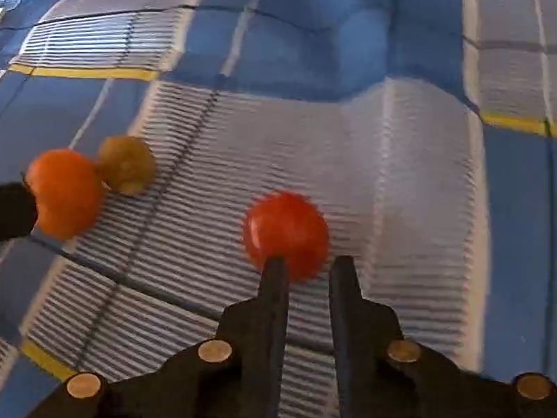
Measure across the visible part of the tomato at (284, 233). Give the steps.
Real size ≈ 2.9 cm
Edges: (244, 218), (329, 250)
Size in pixels = √((329 - 244)² + (250 - 218)²) = 91 px
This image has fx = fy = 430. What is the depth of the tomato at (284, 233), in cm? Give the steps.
Depth = focal length · real size / size in pixels = 430 · 2.9 / 91 = 13.7 cm
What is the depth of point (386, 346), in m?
0.080
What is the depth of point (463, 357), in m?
0.103
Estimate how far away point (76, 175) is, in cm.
15.6
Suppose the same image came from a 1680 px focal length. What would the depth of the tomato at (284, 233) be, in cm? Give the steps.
Depth = focal length · real size / size in pixels = 1680 · 2.9 / 91 = 53.5 cm
